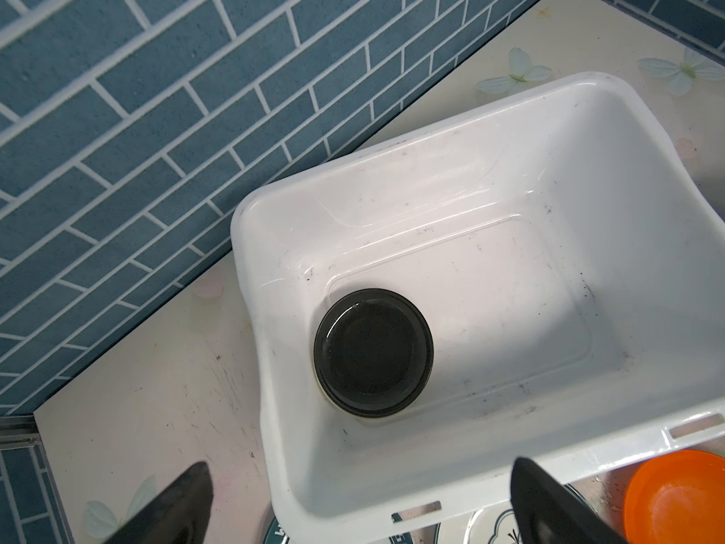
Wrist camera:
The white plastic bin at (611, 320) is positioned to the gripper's right.
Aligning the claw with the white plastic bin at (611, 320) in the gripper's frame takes 12.3 in right and 4.0 in down.
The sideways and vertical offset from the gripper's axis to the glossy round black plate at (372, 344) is 0.8 in right and 5.5 in down.
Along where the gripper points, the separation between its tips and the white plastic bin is 10.0 in.
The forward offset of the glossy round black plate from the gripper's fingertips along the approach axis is 10.4 in.
